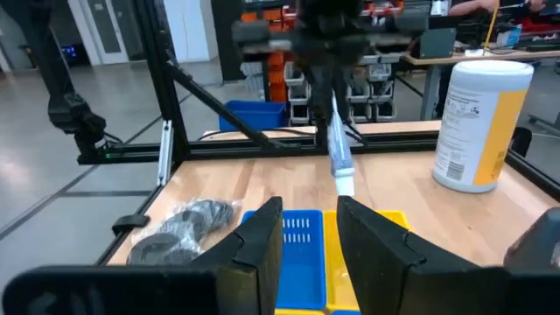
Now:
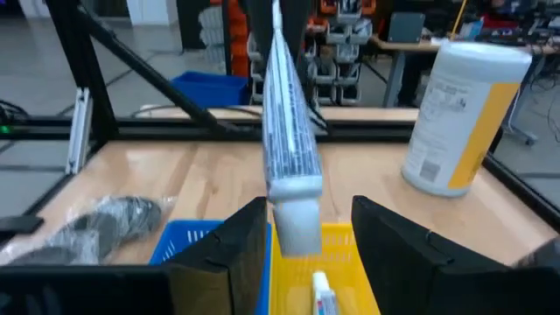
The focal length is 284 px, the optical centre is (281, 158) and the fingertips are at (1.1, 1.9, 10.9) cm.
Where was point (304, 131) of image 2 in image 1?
[340, 143]
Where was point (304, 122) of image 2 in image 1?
[341, 135]
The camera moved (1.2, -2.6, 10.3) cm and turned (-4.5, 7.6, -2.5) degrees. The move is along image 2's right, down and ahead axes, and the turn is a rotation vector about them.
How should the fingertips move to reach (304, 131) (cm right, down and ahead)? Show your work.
Match in image 1: (340, 143)
Lens distortion: small
Corrected for the turn = (340, 143) rotated by (4.5, -7.6, 2.5) degrees = (303, 123)
Shift in y = 123 - 131 = -8 px, too small to triangulate
Depth by eye ~ 10.1 cm
Right of the camera = (x - centre x) * depth / focal length = (304 - 281) * 10.1 / 284 = 0.8 cm
Down from the camera = (y - centre y) * depth / focal length = (131 - 158) * 10.1 / 284 = -1.0 cm
From the fingertips = (right, down, depth) - fingertips = (0.8, -1.0, 10.1) - (1.1, 1.9, 10.9) = (-0.3, -2.9, -0.8) cm
Would closing now pinch that exact spot? no
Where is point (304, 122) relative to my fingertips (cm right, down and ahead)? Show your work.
Match in image 1: (341, 135)
Lens distortion: small
Corrected for the turn = (341, 135) rotated by (4.5, -7.6, 2.5) degrees = (304, 115)
Shift in y = 115 - 122 = -7 px, too small to triangulate
Depth by eye ~ 10.2 cm
Right of the camera = (x - centre x) * depth / focal length = (304 - 281) * 10.2 / 284 = 0.8 cm
Down from the camera = (y - centre y) * depth / focal length = (122 - 158) * 10.2 / 284 = -1.3 cm
From the fingertips = (right, down, depth) - fingertips = (0.8, -1.3, 10.2) - (1.1, 1.9, 10.9) = (-0.3, -3.2, -0.7) cm
Would closing now pinch that exact spot? no
